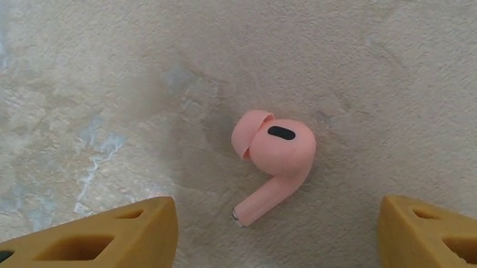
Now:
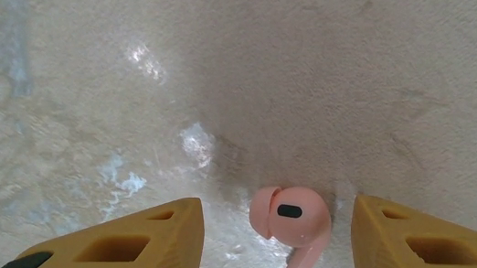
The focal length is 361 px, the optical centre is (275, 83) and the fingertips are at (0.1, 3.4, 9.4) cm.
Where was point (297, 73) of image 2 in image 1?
out of view
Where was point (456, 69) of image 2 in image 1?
out of view
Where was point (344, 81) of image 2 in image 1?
out of view
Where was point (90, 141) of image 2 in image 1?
[67, 105]
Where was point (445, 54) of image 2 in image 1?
out of view
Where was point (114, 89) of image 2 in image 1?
[92, 45]
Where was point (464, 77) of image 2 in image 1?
out of view
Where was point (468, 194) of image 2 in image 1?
[453, 85]
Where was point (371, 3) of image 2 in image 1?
out of view
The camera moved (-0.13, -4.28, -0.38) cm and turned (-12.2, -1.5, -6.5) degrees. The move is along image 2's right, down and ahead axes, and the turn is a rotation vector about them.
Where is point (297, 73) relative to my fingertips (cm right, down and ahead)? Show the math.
Match in image 1: out of view, so can't triangulate
Estimated depth ≈ 9.8 cm
Right of the camera = (x - centre x) × depth / focal length = (297 - 275) × 9.8 / 361 = 0.6 cm
Down from the camera = (y - centre y) × depth / focal length = (73 - 83) × 9.8 / 361 = -0.3 cm
From the fingertips = (right, down, depth) - fingertips = (0.6, -0.3, 9.8) - (0.1, 3.4, 9.4) = (0.5, -3.7, 0.4) cm
Between the fingers? no
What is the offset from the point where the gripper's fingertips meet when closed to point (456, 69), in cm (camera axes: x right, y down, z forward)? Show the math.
Match in image 1: out of view, so can't triangulate
Estimated depth ≈ 9.0 cm
Right of the camera = (x - centre x) × depth / focal length = (456 - 275) × 9.0 / 361 = 4.5 cm
Down from the camera = (y - centre y) × depth / focal length = (69 - 83) × 9.0 / 361 = -0.3 cm
From the fingertips = (right, down, depth) - fingertips = (4.5, -0.3, 9.0) - (0.1, 3.4, 9.4) = (4.4, -3.7, -0.4) cm
Between the fingers? no
